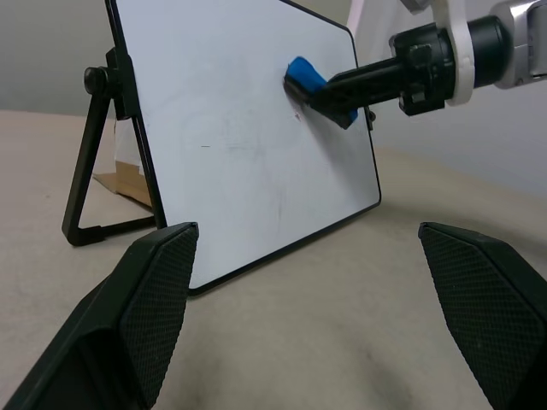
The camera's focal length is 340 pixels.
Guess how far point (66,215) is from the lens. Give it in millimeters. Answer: 201 millimeters
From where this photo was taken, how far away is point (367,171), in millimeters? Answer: 350 millimeters
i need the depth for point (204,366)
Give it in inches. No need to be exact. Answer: 6 inches
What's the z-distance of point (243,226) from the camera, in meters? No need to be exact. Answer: 0.21 meters
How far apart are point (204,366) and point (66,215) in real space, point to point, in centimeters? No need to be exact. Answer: 13 centimeters
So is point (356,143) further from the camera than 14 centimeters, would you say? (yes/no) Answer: yes
